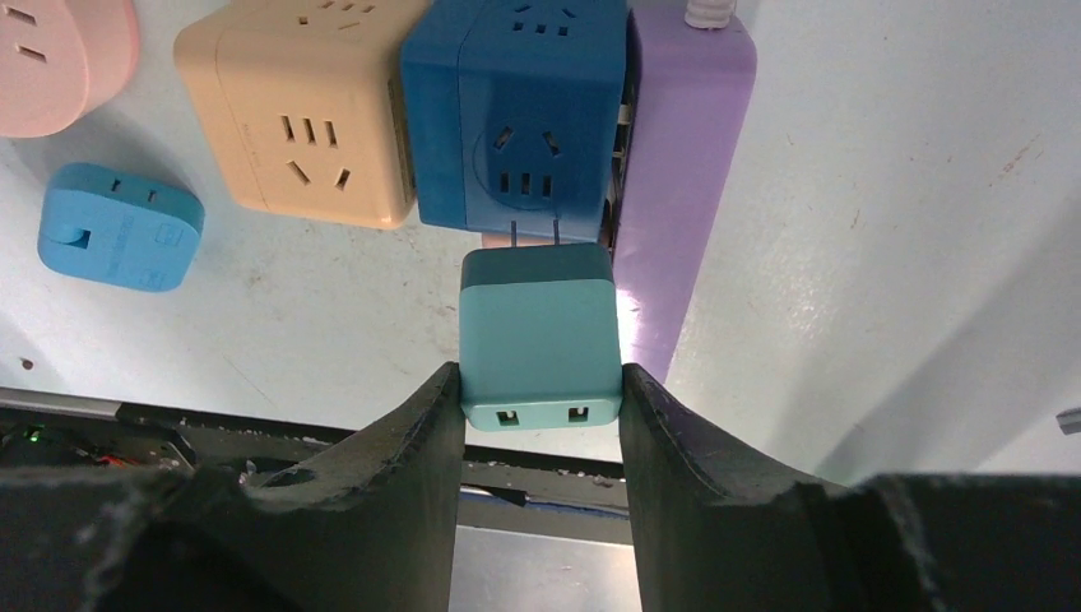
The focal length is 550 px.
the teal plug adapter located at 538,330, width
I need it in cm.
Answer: 4.0
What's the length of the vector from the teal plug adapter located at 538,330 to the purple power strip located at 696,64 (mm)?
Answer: 82
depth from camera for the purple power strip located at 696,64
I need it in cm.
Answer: 14.5
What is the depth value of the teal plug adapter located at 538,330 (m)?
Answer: 0.140
